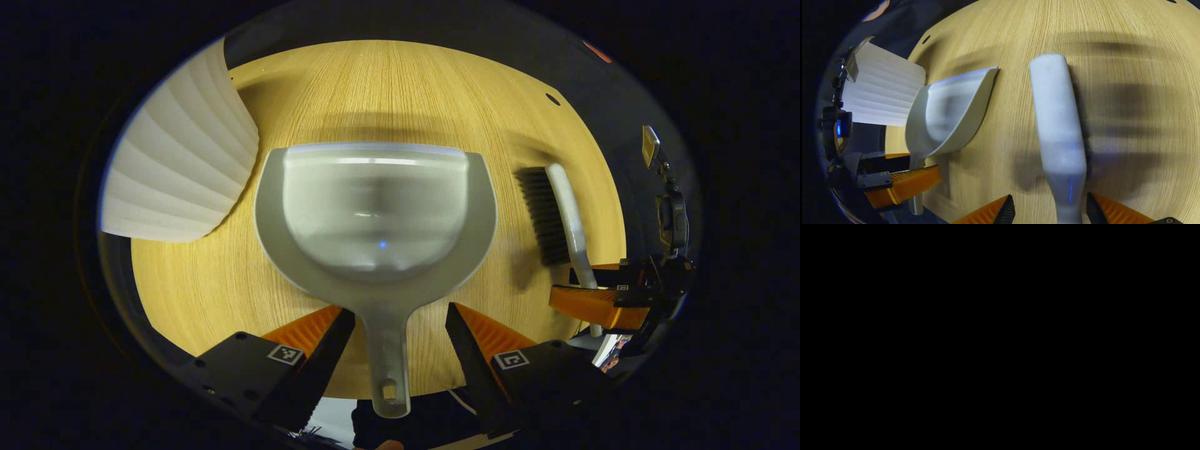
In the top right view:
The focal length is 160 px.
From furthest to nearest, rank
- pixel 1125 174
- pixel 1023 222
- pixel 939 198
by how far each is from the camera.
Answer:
pixel 939 198
pixel 1023 222
pixel 1125 174

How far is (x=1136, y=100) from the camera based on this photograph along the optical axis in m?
0.10

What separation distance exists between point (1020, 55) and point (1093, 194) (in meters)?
0.19

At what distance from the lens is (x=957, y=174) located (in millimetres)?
196

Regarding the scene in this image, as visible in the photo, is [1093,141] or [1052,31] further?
[1052,31]

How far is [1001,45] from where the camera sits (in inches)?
8.03

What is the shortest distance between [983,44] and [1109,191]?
27.1cm

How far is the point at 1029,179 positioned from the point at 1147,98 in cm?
15.2

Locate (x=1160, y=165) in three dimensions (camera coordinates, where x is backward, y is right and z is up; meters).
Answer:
(-0.075, 0.141, -0.052)

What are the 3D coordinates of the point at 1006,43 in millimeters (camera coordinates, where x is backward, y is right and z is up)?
(-200, 1, 109)

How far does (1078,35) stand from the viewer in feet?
0.49

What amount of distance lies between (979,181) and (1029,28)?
0.778 ft

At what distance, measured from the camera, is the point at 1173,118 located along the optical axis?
0.255 ft

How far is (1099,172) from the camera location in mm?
108

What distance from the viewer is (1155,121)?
89 millimetres

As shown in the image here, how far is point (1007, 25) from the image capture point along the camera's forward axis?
0.21m

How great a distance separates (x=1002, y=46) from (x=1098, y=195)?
0.23 meters

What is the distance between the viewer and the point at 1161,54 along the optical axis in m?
0.09

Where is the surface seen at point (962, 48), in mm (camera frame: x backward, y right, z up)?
(-251, -77, 128)

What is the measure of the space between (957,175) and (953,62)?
20.1cm

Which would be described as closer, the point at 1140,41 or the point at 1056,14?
the point at 1140,41

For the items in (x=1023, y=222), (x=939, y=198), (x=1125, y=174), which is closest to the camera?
(x=1125, y=174)

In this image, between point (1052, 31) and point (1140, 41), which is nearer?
point (1140, 41)
